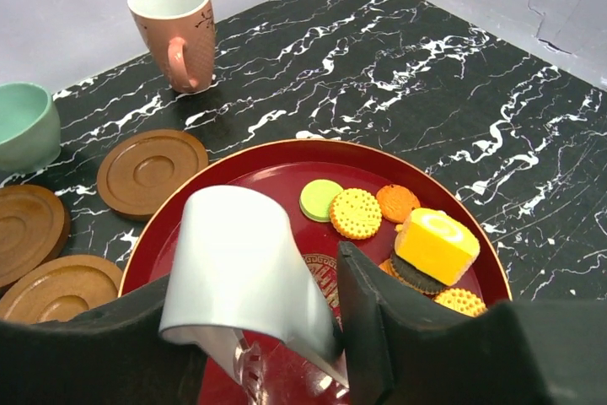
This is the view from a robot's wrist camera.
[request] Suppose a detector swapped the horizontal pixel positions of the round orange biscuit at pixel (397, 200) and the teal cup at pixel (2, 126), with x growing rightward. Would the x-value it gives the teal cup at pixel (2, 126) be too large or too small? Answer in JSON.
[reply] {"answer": "too large"}
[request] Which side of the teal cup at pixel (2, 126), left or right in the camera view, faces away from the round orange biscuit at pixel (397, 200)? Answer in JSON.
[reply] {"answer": "left"}
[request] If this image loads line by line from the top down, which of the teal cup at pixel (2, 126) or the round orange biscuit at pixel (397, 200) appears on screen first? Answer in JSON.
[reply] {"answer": "the teal cup"}
